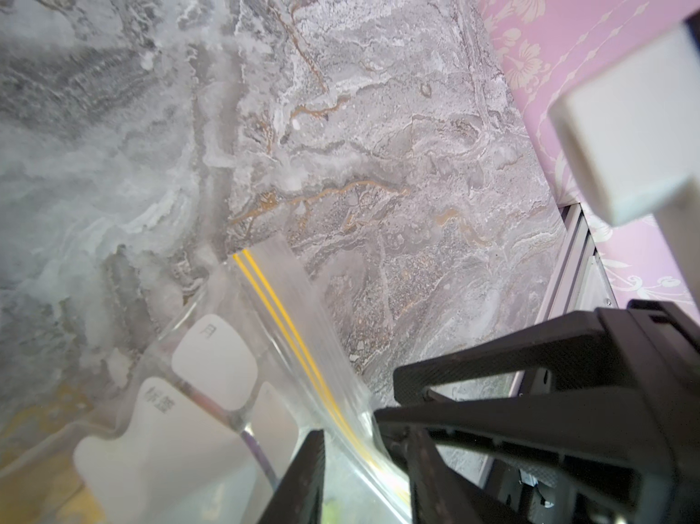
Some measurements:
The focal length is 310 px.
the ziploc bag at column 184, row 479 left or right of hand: left
